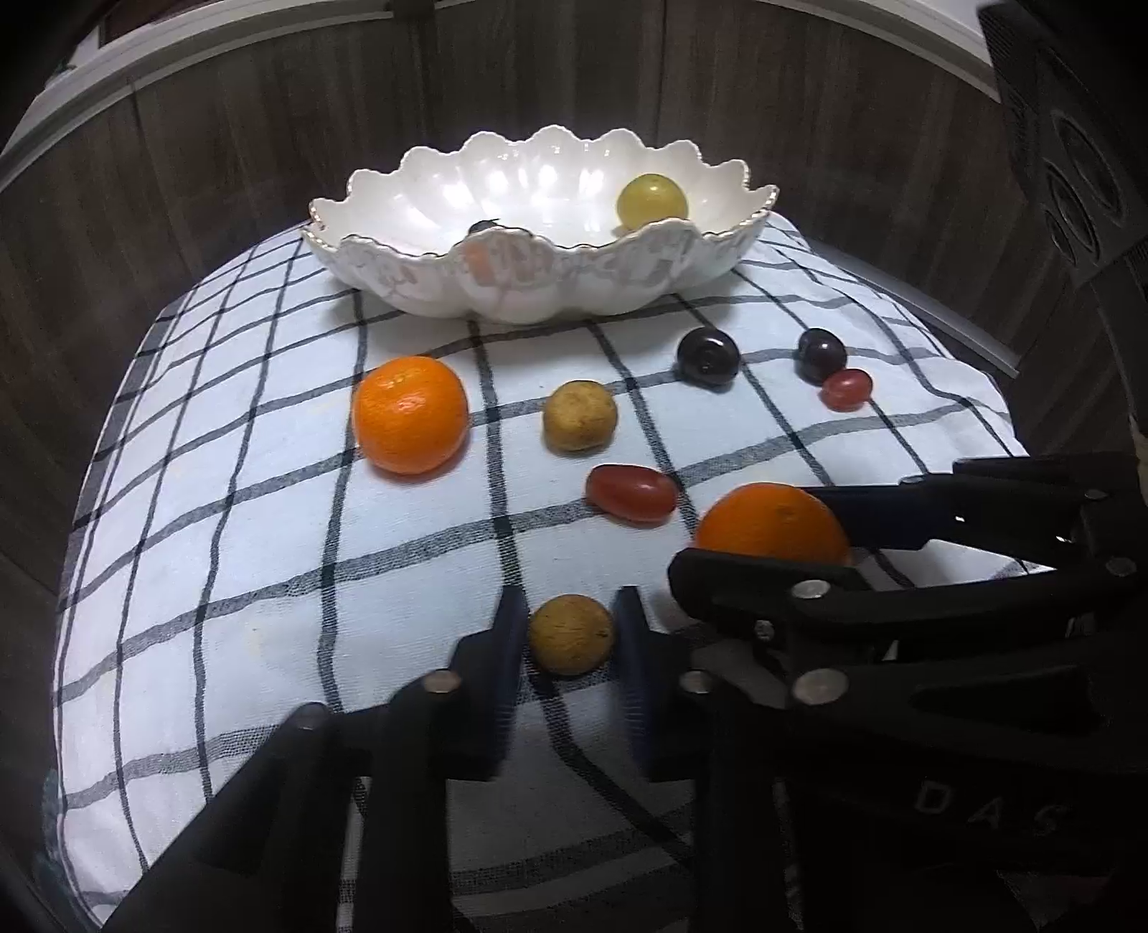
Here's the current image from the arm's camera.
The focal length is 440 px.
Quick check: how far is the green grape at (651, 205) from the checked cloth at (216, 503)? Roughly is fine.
About 291mm, straight-line.
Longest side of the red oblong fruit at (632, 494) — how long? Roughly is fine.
It's about 30mm long.
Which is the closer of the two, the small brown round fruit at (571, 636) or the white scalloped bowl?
The small brown round fruit is closest.
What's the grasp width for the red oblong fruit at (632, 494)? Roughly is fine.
Roughly 19mm.
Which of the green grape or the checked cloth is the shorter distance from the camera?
The checked cloth is closer to the camera.
